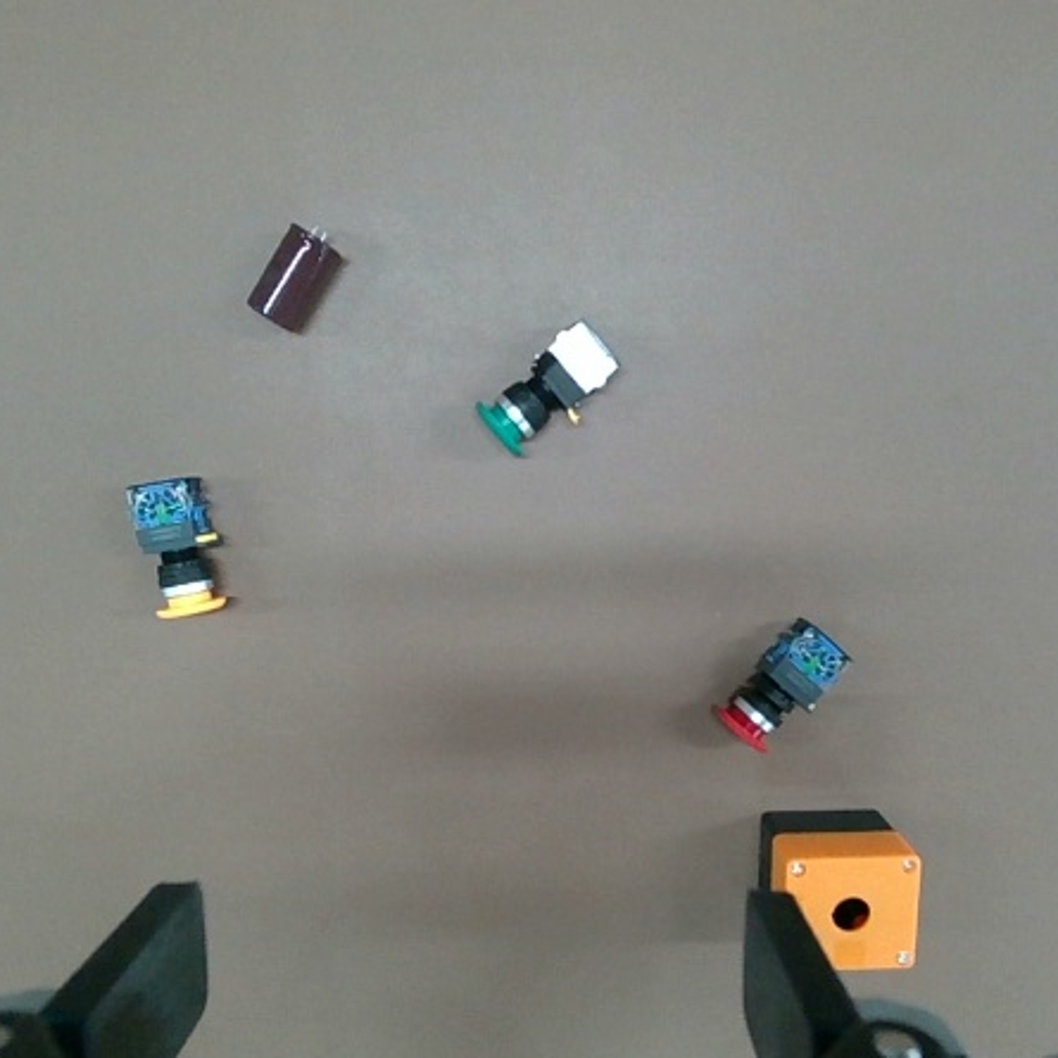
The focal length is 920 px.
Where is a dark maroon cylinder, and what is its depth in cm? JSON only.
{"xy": [303, 267], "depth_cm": 49.5}
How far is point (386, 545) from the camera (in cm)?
54.8
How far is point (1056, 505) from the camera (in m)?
0.545
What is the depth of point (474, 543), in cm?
54.8
